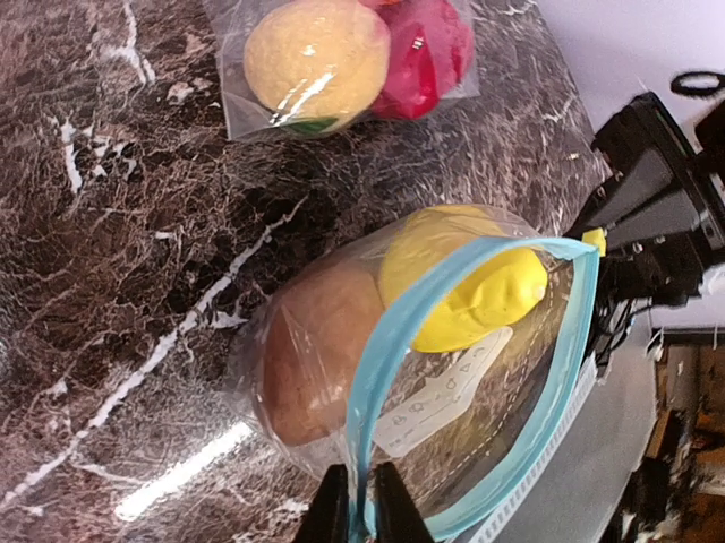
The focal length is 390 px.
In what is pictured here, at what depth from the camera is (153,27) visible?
177mm

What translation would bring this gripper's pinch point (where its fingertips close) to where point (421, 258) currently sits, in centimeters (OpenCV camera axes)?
(2.3, -5.9, 5.2)

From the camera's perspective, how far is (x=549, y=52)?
479 mm

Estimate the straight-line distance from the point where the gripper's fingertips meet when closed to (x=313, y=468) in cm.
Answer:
13.0

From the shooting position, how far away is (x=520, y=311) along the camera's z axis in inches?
5.71

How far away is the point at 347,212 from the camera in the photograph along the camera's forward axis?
245mm

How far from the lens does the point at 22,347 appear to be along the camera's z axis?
0.443 feet

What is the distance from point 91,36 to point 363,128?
188 millimetres

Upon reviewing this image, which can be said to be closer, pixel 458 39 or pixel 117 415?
pixel 117 415

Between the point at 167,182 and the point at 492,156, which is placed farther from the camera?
the point at 492,156

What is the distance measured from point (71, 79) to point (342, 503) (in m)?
0.227

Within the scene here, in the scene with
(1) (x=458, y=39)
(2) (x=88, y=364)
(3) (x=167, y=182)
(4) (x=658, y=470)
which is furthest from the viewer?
(4) (x=658, y=470)

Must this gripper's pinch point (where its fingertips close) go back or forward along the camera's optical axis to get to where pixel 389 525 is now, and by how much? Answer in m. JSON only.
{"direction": "back", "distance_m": 0.029}

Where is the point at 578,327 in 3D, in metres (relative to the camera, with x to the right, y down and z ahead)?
(0.099, 0.024, 0.150)

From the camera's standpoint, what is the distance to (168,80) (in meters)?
0.183

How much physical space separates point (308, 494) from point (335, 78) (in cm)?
23.4

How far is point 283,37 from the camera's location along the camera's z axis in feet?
0.518

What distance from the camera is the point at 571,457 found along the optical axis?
16.04 inches

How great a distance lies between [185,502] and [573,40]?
0.776m

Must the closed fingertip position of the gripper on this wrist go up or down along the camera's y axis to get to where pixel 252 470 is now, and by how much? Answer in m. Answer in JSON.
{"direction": "down", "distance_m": 0.057}

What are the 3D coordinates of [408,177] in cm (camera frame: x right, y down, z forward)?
(4.1, -7.0, 27.7)

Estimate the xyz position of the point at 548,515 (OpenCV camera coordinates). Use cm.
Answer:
(24.5, 30.2, 37.7)

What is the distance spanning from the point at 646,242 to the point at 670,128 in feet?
0.212

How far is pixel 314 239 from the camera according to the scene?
23.0 cm

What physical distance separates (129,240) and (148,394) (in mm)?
77

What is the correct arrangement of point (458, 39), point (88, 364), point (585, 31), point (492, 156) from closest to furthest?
point (88, 364), point (458, 39), point (492, 156), point (585, 31)

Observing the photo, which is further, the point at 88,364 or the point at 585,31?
the point at 585,31
